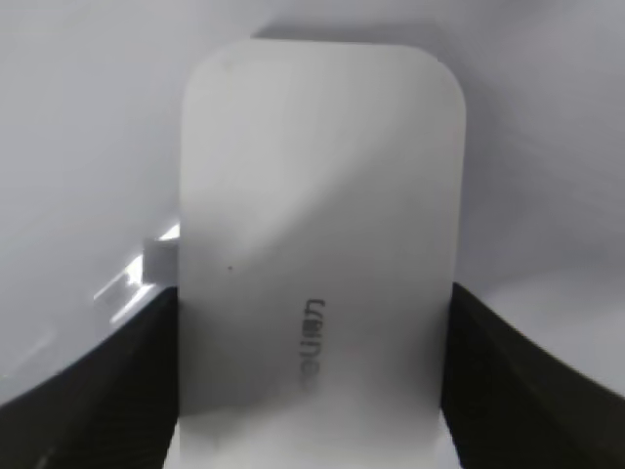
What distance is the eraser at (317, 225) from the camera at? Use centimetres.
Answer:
10.3 centimetres
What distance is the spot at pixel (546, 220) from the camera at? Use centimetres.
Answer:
15.2 centimetres
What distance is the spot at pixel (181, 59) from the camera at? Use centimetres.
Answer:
14.1 centimetres
